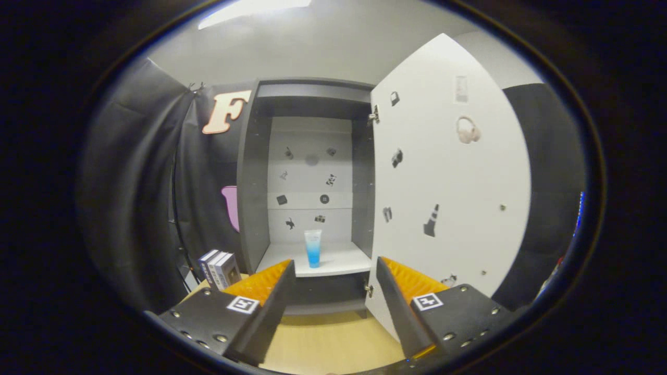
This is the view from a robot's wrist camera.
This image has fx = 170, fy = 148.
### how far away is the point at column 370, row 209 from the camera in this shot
Somewhere near 20.5 in.

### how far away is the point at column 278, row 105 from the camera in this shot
Somewhere near 18.8 in.

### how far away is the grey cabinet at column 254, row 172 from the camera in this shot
Somewhere near 17.9 in.

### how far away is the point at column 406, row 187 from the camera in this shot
Somewhere near 12.3 in.

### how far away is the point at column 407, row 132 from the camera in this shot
Somewhere near 11.6 in.

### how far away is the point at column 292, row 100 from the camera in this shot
Somewhere near 17.3 in.

